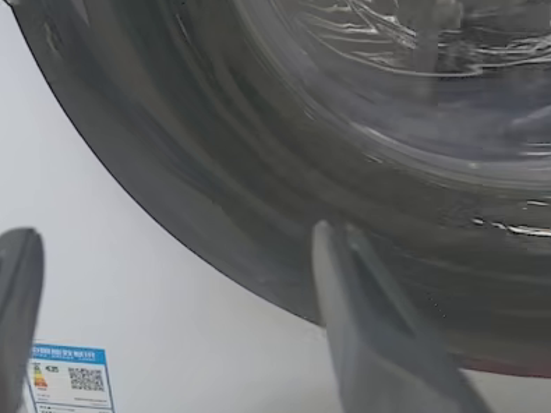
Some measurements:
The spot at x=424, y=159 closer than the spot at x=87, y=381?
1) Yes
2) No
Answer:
1
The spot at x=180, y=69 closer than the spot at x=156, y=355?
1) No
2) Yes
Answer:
2
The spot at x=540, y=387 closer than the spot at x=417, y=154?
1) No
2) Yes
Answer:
1
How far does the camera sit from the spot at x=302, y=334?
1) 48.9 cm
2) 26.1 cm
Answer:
1
